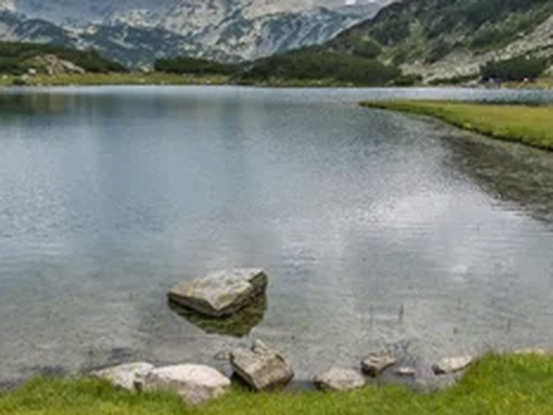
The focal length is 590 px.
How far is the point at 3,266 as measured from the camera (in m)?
31.1

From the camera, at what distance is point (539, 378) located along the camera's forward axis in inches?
736

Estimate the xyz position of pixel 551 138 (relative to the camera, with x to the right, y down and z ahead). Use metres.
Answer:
(35.26, -8.82, 79.95)

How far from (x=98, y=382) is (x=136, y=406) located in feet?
6.98

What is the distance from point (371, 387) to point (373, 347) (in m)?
4.64

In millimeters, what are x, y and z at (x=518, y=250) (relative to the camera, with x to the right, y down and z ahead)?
(14143, 2612, 36297)

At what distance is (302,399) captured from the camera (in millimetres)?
17830

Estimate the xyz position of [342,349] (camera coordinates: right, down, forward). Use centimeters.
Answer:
(246, 563, 2325)

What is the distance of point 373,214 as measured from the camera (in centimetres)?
4449

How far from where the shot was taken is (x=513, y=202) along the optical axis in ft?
160

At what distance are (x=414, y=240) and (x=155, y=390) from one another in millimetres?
23469

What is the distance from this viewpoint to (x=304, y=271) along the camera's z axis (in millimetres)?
32176

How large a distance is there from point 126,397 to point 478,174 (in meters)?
50.2

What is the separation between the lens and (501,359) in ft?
66.0

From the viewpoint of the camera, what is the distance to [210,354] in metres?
22.6

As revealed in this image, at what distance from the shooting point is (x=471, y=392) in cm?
1784
